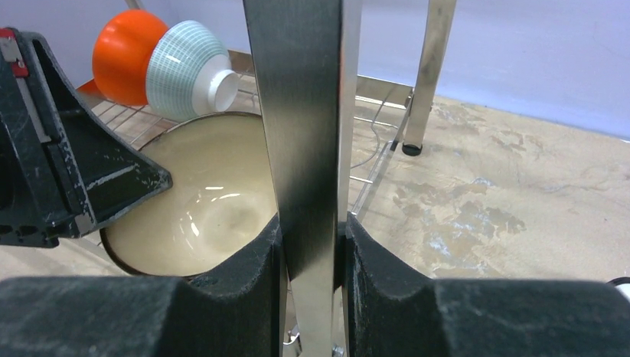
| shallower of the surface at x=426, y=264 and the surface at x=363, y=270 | the surface at x=363, y=270 |
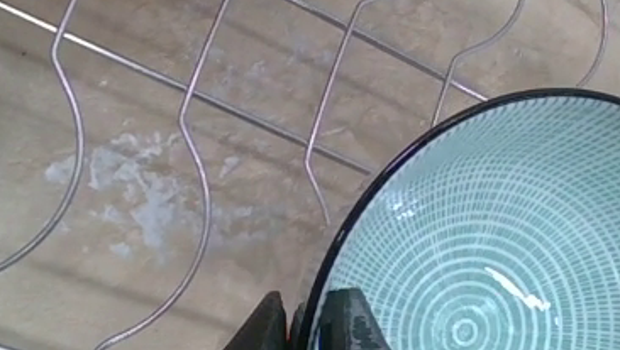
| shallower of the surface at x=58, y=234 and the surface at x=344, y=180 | the surface at x=58, y=234 |
